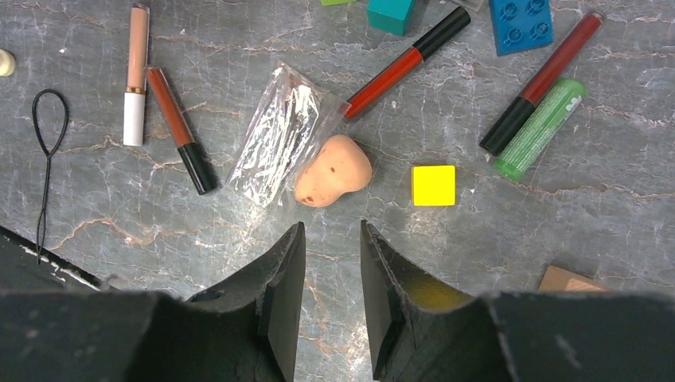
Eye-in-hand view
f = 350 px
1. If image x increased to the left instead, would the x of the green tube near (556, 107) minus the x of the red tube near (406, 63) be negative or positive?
Negative.
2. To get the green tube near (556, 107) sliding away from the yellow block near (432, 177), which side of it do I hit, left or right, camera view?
Left.
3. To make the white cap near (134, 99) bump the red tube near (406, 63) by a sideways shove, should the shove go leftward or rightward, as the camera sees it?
Rightward.
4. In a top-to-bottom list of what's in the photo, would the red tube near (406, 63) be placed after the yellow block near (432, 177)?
No.
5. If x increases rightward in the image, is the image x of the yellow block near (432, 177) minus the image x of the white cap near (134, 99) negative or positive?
Positive.
